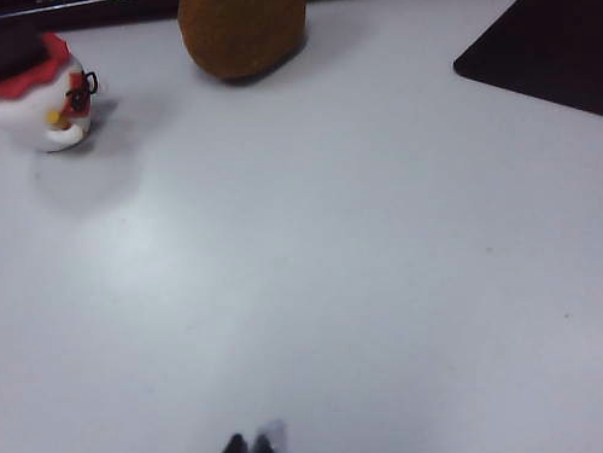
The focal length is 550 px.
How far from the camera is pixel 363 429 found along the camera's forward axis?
0.169 meters

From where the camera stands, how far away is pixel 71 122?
278 mm

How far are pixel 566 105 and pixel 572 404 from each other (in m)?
0.137

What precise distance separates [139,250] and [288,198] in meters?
0.068

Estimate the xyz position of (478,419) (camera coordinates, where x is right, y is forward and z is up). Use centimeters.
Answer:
(5.3, 16.4, -5.7)

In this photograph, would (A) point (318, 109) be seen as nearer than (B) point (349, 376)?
No

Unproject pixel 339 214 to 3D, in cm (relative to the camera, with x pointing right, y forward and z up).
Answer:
(1.6, 22.7, 0.5)

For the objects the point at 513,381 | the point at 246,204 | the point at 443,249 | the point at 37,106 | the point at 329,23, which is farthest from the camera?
the point at 329,23

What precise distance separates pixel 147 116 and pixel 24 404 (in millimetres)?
162

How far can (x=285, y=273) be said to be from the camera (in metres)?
0.213

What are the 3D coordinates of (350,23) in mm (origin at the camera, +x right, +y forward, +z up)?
(29, 321, 118)

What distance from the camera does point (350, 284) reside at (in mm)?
204

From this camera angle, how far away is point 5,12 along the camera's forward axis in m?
0.386

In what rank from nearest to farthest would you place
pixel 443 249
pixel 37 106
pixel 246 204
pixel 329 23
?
pixel 443 249 → pixel 246 204 → pixel 37 106 → pixel 329 23

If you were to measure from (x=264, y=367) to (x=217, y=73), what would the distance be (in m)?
0.174

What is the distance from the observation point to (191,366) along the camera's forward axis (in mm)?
195

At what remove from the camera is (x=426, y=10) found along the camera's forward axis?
12.34 inches

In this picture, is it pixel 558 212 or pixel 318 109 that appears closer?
pixel 558 212

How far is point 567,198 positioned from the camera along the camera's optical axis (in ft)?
0.687

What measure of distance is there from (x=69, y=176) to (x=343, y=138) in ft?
0.462

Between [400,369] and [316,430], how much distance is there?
0.033m

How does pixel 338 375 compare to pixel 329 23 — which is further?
pixel 329 23

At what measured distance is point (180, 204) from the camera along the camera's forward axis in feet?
0.822
